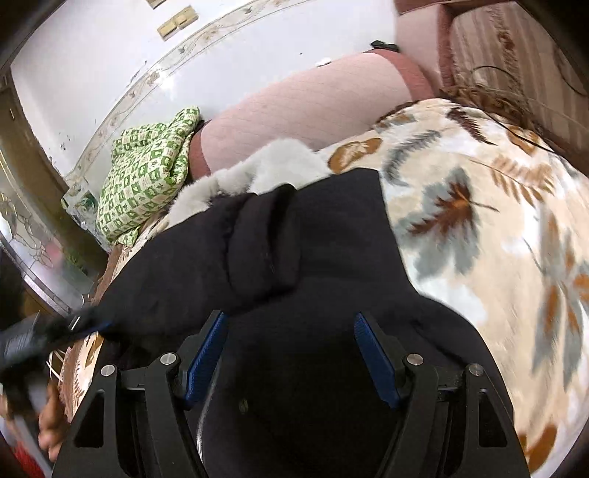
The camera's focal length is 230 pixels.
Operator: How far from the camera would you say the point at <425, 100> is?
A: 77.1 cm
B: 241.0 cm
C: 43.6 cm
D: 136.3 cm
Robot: C: 43.6 cm
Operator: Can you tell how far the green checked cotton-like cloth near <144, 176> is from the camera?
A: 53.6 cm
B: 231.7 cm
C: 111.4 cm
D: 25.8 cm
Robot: A: 53.6 cm
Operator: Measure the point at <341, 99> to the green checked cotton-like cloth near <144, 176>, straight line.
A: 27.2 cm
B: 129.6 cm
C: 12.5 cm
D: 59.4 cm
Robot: D: 59.4 cm
